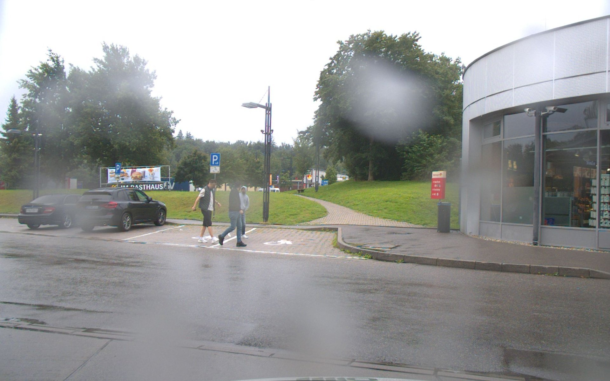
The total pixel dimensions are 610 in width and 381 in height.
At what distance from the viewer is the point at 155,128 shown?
191 feet

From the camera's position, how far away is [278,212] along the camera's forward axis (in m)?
25.4

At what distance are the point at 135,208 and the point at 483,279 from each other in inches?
609

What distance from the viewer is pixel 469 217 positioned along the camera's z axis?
16904 millimetres

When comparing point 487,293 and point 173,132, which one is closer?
point 487,293

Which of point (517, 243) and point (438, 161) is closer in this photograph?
point (517, 243)

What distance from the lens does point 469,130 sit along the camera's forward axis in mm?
17068

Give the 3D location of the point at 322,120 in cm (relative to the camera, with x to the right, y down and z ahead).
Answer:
(107, -556, 4446)

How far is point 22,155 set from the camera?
4716 centimetres

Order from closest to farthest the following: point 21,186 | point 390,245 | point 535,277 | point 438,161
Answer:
1. point 535,277
2. point 390,245
3. point 438,161
4. point 21,186

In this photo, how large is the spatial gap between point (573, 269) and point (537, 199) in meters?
4.50

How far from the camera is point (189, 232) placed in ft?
63.5

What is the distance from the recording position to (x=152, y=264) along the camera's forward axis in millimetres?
10975

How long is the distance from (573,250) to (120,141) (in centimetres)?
4545

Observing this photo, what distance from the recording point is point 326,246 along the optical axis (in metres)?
14.4

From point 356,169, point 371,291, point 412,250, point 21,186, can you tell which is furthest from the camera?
point 356,169

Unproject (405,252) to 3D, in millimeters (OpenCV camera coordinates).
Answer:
(2191, 1422, 11761)

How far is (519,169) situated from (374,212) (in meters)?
7.01

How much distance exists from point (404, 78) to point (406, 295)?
116ft

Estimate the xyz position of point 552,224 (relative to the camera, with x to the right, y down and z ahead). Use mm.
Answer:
(6627, 964, 14037)

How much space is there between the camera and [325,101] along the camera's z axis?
44.2 meters

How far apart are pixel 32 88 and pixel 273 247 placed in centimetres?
4955

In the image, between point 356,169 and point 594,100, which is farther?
point 356,169
